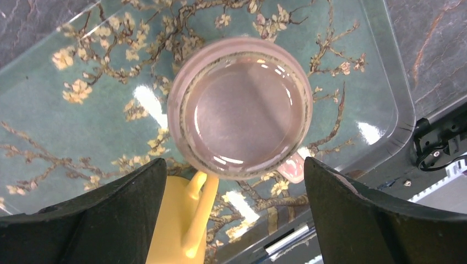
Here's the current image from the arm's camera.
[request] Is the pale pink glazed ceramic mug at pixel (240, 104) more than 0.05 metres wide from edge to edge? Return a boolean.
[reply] true
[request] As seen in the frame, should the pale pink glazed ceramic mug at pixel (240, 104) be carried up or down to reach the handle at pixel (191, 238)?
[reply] down
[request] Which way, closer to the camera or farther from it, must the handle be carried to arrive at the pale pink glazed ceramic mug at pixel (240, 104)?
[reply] closer
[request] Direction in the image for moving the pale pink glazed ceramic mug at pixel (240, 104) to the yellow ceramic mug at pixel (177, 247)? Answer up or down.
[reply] down
